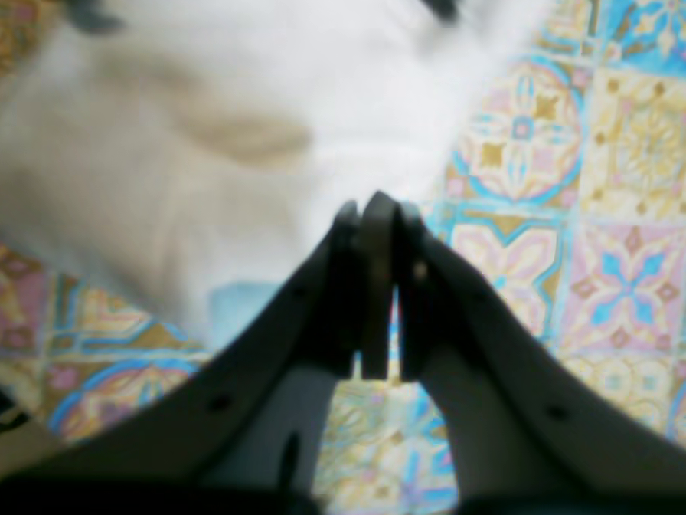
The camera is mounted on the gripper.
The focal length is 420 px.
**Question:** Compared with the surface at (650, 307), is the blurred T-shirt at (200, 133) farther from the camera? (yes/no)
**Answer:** No

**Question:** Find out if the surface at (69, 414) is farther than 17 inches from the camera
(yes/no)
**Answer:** No

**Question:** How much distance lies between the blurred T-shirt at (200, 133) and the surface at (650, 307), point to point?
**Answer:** They're about 286 millimeters apart.

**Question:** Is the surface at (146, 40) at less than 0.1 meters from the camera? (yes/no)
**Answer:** No

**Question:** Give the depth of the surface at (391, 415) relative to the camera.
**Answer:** That's 237 millimeters.

